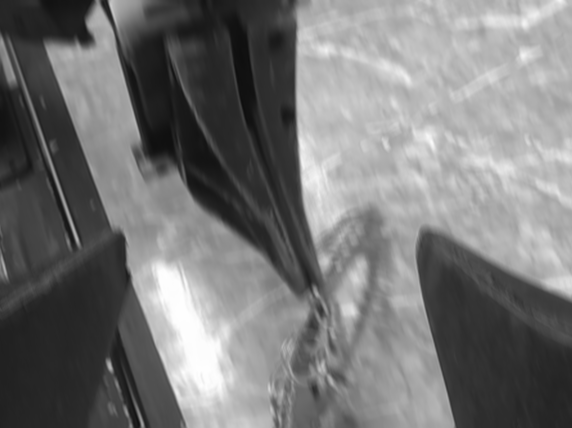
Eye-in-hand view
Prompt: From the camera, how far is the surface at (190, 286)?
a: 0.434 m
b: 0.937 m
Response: a

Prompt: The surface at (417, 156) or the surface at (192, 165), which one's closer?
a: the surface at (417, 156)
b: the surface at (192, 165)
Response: b

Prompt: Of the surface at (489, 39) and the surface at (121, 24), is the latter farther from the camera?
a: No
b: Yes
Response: a

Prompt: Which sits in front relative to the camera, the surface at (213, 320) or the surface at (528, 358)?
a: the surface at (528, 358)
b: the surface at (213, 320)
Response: a

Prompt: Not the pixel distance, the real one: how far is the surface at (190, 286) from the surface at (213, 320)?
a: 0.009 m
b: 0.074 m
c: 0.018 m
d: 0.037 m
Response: d

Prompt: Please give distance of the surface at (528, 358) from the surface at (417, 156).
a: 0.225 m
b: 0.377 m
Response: b

